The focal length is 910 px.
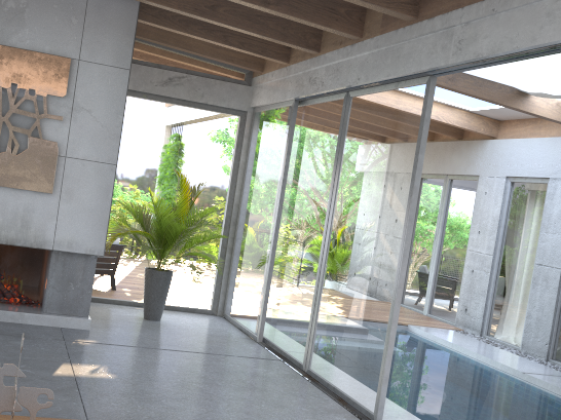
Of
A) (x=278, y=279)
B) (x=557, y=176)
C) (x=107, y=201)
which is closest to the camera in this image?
(x=107, y=201)

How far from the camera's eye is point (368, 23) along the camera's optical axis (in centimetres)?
803

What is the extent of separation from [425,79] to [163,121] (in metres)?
5.23

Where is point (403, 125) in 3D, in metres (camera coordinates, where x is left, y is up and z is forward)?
(-1.00, 0.68, 7.39)

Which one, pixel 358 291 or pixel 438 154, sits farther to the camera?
pixel 438 154

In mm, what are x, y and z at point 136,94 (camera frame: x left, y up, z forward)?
(1784, 1420, 11471)

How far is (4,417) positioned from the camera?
4.48 meters

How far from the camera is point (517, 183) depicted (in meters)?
13.5

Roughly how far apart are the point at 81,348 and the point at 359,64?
3.59m

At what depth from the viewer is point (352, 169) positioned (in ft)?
27.4

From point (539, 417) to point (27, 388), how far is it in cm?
588

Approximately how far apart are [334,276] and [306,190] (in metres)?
1.44

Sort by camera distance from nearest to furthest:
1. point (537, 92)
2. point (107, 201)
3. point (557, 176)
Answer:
point (107, 201) < point (537, 92) < point (557, 176)

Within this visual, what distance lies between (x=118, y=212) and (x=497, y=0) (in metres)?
6.77

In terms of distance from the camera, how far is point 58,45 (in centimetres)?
915

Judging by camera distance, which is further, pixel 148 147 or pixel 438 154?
pixel 438 154

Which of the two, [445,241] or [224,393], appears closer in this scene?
[224,393]

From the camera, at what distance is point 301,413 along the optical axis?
7.01 meters

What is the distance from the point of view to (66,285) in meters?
9.41

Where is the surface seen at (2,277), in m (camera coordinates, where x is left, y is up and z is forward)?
(2.93, -0.72, 9.72)

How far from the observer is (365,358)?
7426 mm

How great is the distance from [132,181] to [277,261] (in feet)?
8.09

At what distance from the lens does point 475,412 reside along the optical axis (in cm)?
833
